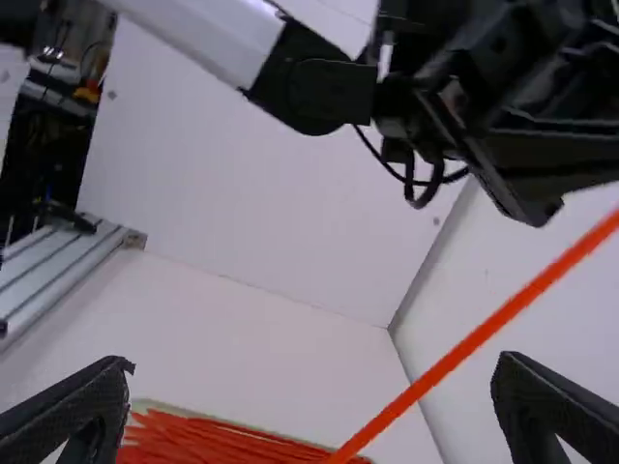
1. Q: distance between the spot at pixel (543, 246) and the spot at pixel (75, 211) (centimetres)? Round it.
Somewhere around 90 cm.
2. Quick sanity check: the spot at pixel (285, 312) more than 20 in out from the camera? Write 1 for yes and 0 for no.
1
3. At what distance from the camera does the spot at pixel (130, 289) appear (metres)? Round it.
The camera is 0.70 m from the spot at pixel (130, 289).
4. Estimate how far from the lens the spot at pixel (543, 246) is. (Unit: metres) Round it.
The camera is 0.62 m from the spot at pixel (543, 246).
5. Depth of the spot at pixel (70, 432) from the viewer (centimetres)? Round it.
It's roughly 7 cm from the lens.
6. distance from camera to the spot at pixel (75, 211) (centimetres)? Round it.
It's roughly 80 cm from the lens.
